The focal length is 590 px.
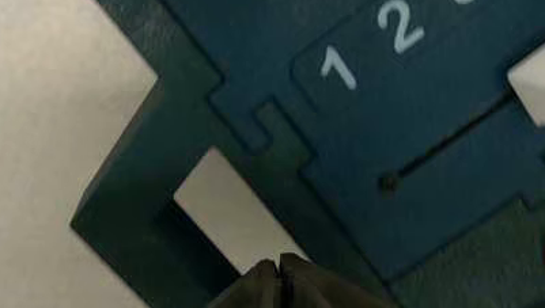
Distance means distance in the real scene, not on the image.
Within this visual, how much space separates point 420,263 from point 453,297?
0.045ft

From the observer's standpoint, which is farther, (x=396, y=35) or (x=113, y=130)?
(x=113, y=130)

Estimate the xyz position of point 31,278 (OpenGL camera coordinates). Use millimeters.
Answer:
(-96, -50, -227)

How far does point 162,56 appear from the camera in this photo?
11.9 centimetres

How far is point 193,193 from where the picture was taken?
22.5 cm

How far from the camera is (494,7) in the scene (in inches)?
4.88

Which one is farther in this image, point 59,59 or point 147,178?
point 59,59

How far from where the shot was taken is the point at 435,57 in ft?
0.412

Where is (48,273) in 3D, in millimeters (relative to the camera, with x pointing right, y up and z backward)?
(-89, -48, -227)

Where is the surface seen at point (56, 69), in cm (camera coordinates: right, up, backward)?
(-7.6, 3.0, -20.5)

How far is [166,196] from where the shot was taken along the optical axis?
12.8cm

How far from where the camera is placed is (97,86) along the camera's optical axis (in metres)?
0.208

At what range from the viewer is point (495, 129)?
0.133 metres

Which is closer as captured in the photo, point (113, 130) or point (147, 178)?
point (147, 178)

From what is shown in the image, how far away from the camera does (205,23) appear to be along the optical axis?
117mm

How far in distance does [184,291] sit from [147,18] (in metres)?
0.063

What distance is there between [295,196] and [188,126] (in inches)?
1.12

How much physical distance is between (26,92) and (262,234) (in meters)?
0.103

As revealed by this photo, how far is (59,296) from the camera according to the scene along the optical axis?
231 mm
